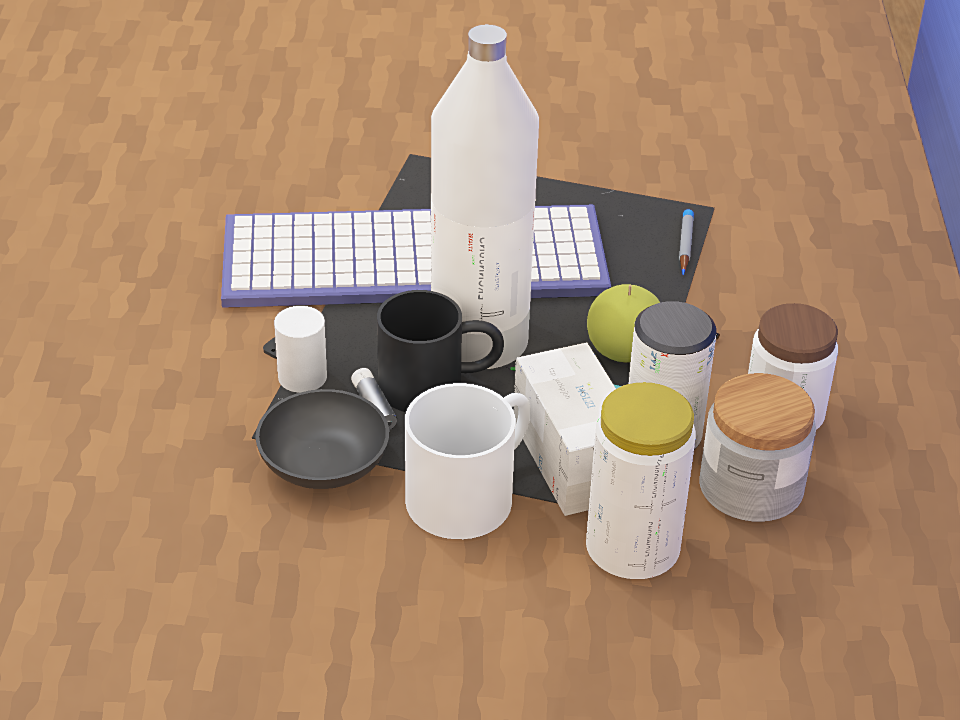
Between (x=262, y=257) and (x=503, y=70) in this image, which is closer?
(x=503, y=70)

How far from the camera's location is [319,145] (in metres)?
1.84

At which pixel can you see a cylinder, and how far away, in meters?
(300, 348), 1.516 meters

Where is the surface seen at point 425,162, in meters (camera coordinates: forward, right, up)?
(1.821, -0.056, 0.201)

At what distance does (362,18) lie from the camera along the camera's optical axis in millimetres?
2043

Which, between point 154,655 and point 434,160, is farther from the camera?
point 434,160

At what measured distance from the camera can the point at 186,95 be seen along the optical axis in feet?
6.27

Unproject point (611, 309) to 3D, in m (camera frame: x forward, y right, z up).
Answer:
(1.551, 0.114, 0.044)

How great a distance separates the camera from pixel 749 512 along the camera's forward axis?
4.693ft

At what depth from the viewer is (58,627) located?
1345 mm

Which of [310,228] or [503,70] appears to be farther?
[310,228]

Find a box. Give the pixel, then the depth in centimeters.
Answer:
(563,418), 142.4 centimeters

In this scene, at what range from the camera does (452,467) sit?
1.37 meters

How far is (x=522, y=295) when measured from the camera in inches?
60.91

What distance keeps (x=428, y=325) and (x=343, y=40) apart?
56.6 centimetres

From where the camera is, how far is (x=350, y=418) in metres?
1.50

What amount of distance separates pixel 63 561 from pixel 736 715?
530mm

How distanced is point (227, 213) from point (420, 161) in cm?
20.9

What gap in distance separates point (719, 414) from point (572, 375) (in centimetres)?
13.1
